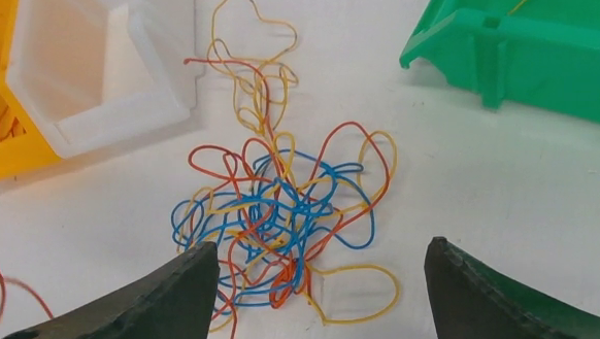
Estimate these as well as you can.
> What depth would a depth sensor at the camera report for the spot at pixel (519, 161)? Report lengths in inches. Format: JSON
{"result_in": 9.8}
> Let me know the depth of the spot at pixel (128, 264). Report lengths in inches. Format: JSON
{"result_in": 13.1}
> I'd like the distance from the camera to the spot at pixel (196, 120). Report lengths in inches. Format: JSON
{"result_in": 14.1}
